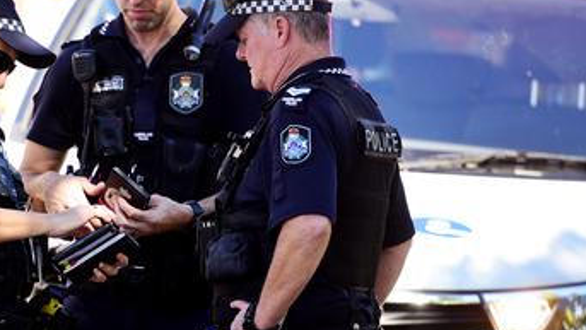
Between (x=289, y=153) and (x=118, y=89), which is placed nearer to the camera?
(x=289, y=153)

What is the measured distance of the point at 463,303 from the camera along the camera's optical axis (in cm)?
1354

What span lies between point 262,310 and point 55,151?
8.25 ft

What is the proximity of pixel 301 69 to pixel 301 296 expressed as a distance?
20.6 inches

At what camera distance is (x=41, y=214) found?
1169 cm

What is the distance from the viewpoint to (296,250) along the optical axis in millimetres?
10924

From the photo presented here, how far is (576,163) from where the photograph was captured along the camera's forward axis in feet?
49.3

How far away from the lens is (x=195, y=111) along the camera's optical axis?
13044 millimetres

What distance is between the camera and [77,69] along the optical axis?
43.3 feet

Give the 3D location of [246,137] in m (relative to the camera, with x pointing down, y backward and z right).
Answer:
(-0.07, -11.87, -0.11)

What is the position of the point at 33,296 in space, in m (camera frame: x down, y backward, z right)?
(0.32, -12.17, -0.64)

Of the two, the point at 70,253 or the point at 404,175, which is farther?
the point at 404,175

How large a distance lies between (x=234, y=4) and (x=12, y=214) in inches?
27.8

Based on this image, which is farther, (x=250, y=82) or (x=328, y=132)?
(x=250, y=82)

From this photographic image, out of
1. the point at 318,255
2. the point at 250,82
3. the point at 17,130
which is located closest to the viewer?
the point at 318,255

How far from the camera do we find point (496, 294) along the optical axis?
1355 cm

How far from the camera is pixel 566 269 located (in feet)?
44.9

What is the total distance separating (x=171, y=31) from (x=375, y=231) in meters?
2.07

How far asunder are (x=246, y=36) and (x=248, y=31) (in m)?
0.03

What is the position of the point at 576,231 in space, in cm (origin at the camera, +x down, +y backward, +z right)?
(19, -1394, 79)

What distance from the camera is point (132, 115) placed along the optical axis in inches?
517

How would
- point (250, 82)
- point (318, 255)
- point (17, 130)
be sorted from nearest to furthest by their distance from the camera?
point (318, 255) → point (250, 82) → point (17, 130)

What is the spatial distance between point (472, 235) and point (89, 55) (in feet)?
4.29
